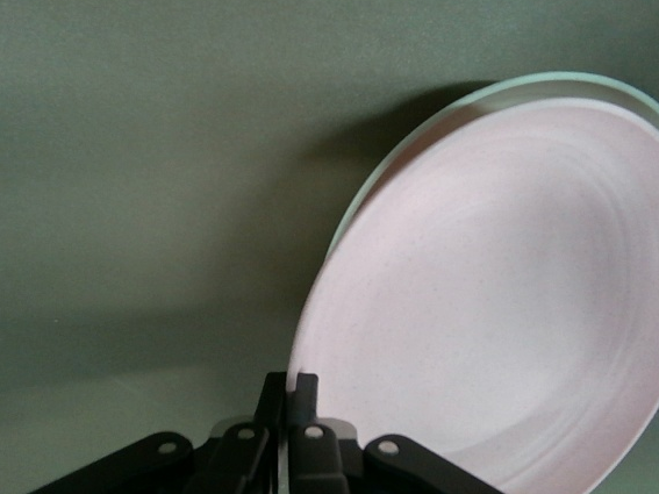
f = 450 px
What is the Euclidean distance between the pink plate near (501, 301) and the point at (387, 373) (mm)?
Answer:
61 millimeters
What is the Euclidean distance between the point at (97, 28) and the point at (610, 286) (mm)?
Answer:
242 millimeters
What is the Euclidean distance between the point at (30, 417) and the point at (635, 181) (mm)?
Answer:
284 millimeters
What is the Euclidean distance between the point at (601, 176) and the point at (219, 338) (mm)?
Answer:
181 millimeters
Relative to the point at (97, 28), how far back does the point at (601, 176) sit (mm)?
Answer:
28 millimeters
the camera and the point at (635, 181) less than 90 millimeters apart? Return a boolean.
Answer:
False
